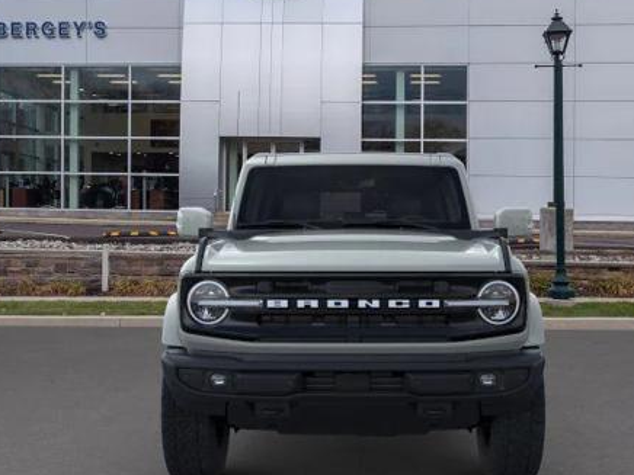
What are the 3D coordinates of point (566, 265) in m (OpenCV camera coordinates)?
(4.36, 0.48, 15.37)

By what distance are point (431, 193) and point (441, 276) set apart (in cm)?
149

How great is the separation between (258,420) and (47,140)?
30.3 m

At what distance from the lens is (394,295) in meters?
4.44

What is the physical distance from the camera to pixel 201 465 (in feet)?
16.3

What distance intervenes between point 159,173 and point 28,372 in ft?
77.3

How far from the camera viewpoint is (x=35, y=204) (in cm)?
3260

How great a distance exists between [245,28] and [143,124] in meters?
5.20

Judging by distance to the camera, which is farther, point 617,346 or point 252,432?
point 617,346

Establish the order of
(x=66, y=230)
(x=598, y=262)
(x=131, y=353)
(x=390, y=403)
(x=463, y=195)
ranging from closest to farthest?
(x=390, y=403) → (x=463, y=195) → (x=131, y=353) → (x=598, y=262) → (x=66, y=230)

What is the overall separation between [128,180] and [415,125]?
1042cm

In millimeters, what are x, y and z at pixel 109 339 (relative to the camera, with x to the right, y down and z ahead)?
(-2541, 1250, 11031)

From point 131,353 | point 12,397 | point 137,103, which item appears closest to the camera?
point 12,397

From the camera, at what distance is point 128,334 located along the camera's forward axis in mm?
11376

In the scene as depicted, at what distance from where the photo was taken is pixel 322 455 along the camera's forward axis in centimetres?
574

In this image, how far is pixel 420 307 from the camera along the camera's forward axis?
14.5 ft

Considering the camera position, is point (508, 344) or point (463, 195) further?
point (463, 195)

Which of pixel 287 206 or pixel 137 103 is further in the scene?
pixel 137 103

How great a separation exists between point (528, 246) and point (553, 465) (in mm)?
13477

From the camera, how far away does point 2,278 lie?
15.9 metres

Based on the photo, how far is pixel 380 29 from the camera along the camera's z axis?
99.3ft

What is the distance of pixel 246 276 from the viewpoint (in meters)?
4.49

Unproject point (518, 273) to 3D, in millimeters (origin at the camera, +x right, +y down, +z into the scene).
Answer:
(1030, 186, 4509)
